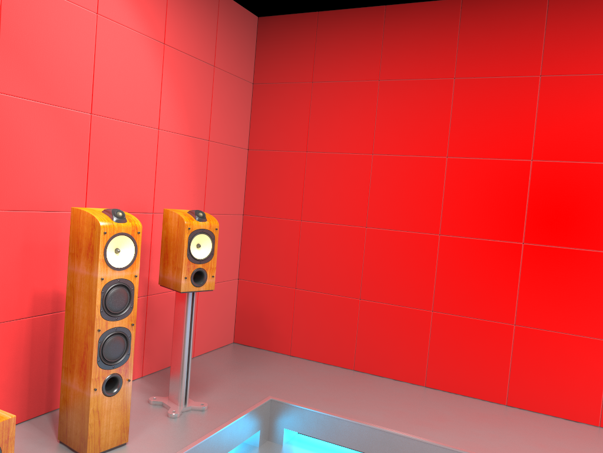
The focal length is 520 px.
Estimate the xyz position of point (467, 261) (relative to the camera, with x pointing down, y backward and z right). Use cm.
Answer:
(22, -329, 105)

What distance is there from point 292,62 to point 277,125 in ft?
1.55

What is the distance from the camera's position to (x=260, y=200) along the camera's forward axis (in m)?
3.96

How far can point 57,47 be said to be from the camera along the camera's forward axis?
8.02 feet

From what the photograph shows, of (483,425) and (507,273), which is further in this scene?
(507,273)

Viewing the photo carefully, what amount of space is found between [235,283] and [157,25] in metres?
1.91

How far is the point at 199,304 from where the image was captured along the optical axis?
3.63m

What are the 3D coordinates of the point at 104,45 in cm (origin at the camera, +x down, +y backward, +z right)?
(-93, -269, -101)

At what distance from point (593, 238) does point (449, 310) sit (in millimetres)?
934

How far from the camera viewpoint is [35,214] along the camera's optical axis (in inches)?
95.4

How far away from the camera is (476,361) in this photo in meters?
3.28

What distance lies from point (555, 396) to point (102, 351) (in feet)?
8.35

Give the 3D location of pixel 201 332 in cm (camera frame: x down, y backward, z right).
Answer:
(75, -369, -70)

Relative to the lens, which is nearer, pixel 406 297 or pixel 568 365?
pixel 568 365

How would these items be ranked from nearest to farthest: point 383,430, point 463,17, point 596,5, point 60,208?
1. point 60,208
2. point 383,430
3. point 596,5
4. point 463,17

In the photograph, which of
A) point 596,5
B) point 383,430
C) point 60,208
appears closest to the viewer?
point 60,208

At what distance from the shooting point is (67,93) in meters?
2.52

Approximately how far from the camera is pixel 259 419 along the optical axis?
2910 mm

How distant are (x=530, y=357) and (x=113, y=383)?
2.36m

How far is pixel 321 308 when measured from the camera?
12.3 ft

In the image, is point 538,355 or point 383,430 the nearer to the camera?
point 383,430

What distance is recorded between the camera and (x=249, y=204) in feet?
13.1

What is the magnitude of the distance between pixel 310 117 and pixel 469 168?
1.18 metres
